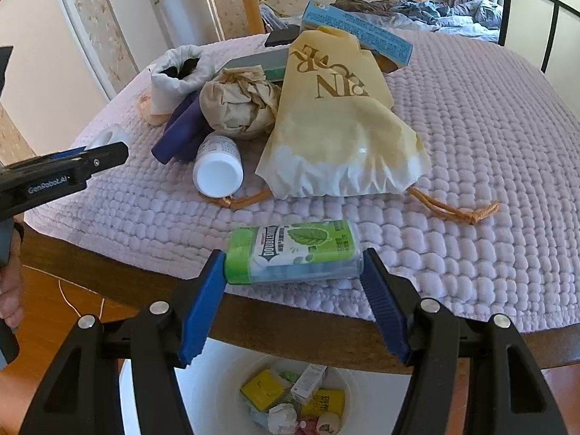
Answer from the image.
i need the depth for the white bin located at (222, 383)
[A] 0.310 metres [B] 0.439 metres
A
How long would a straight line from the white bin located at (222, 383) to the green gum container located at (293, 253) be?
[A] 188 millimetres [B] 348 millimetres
B
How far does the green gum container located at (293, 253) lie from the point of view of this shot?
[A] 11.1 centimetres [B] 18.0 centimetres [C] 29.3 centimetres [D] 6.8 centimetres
A
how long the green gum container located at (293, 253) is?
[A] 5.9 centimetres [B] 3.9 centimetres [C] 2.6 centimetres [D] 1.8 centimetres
A
